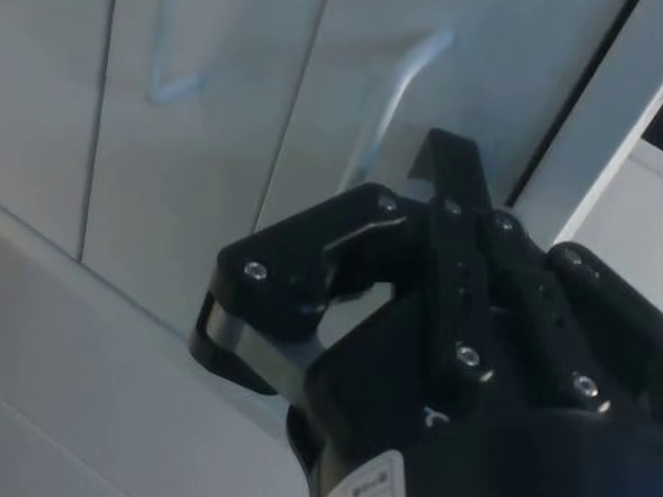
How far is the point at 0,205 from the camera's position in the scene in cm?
41.2

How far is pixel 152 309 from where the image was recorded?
1.267 ft

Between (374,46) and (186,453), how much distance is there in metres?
1.057

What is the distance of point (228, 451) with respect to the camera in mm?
1221

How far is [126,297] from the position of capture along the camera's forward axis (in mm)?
392

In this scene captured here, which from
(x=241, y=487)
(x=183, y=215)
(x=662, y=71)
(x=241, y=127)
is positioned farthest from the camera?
(x=241, y=487)

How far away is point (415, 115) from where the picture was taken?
263 millimetres

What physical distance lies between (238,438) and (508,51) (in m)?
1.046

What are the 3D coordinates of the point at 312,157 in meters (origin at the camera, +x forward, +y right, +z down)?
(0.294, -0.006, -0.030)

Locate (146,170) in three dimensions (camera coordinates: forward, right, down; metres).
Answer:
(0.343, -0.072, -0.030)

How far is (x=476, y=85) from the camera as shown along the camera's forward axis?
248mm

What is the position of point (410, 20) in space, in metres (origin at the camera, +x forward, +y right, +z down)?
(0.251, 0.022, -0.064)

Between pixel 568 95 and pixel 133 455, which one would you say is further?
pixel 133 455

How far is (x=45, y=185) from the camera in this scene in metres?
0.383

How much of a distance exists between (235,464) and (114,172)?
0.928 m

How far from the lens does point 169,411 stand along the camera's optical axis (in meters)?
1.243

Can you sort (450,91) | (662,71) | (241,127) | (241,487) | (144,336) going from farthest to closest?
(241,487), (144,336), (241,127), (450,91), (662,71)

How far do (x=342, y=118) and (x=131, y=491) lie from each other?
1085mm

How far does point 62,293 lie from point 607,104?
45.83 inches

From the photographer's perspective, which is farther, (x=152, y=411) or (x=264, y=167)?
(x=152, y=411)

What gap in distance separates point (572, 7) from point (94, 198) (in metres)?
0.218

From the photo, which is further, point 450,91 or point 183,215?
point 183,215

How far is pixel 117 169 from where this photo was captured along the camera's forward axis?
35.2 cm
